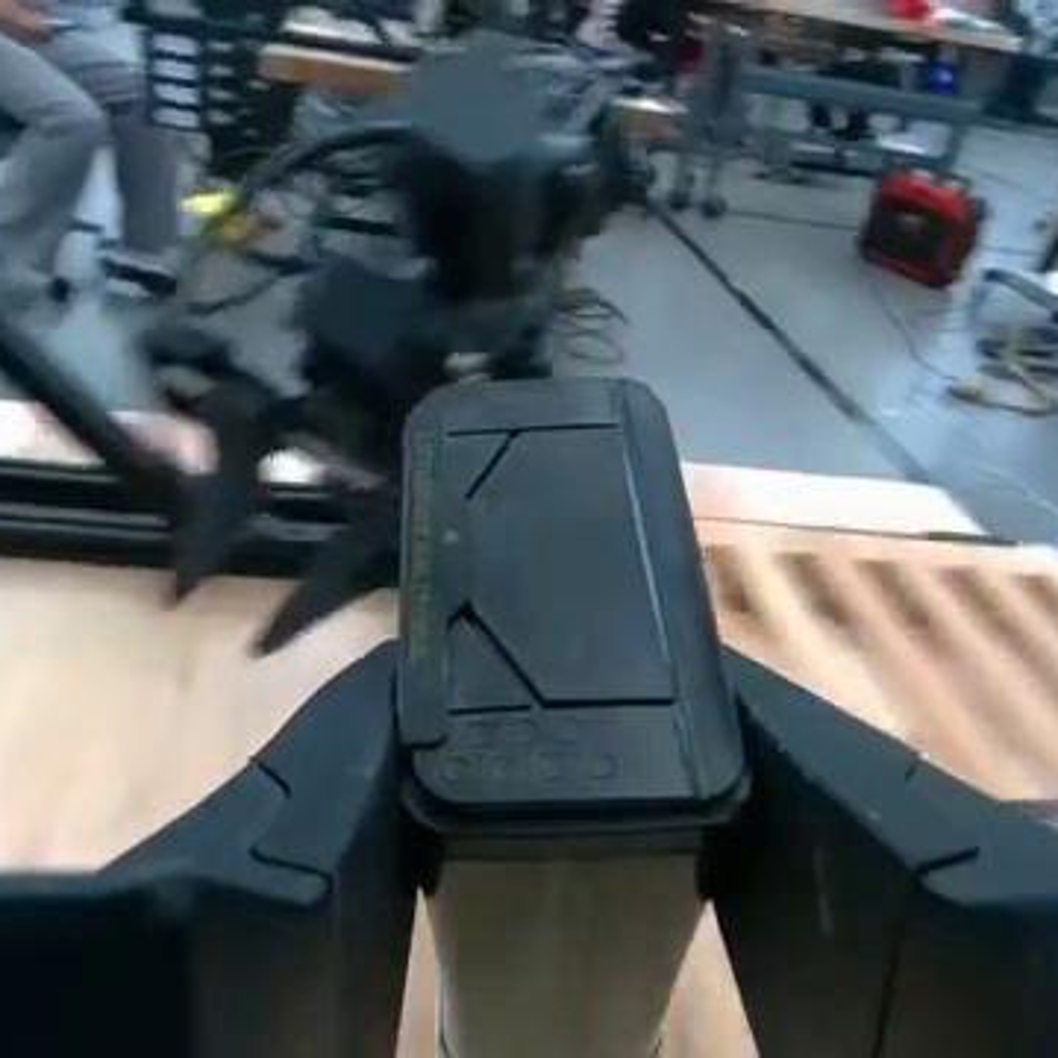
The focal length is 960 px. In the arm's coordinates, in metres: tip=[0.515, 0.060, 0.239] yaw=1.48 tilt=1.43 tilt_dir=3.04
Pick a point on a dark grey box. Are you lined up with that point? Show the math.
Dark grey box: at (562, 618)
Spot straight below the gripper: (546, 685)
Offset right in the image ≈ -0.003 m
Offset up in the image ≈ -0.013 m, ignoring height (the point only appears above the landing spot because of the viewpoint)
Image right, in the arm's axes = (cos(yaw), sin(yaw)) = (cos(1.48), sin(1.48)) = (0.091, 0.996)
Image up, in the arm's axes = (-sin(yaw), cos(yaw)) = (-0.996, 0.091)
Move = offset right * image right + offset up * image up = -0.003 * (0.091, 0.996) + (-0.013) * (-0.996, 0.091) = (0.013, -0.004) m
New position = tip + move = (0.515, 0.060) + (0.013, -0.004) = (0.528, 0.056) m
Distance to move = sqrt(0.013^2 + (-0.004)^2) = 0.014 m
Lined up (within 0.02 m)? 0.014 < 0.02, so yes
